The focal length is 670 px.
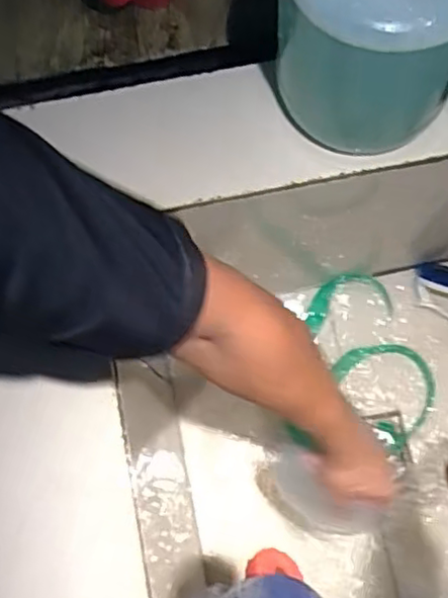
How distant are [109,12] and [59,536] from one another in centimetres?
51.5

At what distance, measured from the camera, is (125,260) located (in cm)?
33.4

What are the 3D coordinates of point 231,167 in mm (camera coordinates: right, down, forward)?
(6, -113, 573)

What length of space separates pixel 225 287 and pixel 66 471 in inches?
9.03

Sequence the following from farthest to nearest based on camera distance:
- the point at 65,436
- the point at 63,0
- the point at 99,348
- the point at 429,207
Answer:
1. the point at 429,207
2. the point at 63,0
3. the point at 65,436
4. the point at 99,348

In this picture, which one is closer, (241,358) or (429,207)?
(241,358)

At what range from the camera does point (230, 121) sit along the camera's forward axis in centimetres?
58.7

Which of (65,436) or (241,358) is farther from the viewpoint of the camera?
(65,436)

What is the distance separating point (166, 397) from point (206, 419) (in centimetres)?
6.1

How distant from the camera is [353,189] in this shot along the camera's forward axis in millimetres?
880

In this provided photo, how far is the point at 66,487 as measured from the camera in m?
0.536

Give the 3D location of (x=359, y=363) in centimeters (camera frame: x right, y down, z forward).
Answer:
(18.6, 8.9, 91.1)

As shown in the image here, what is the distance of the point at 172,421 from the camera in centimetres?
89.3

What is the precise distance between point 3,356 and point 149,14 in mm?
386

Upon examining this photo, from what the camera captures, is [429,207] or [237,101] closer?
[237,101]

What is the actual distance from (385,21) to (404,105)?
0.644ft

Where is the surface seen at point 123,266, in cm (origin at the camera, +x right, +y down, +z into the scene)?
(-4.9, -1.6, 33.4)

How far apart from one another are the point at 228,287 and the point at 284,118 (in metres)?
0.241

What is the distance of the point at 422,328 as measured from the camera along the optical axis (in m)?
0.907

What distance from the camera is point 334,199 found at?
0.897 metres

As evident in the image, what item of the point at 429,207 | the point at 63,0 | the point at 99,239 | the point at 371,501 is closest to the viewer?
the point at 99,239

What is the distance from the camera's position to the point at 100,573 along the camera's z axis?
20.38 inches

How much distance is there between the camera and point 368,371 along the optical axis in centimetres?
91.0
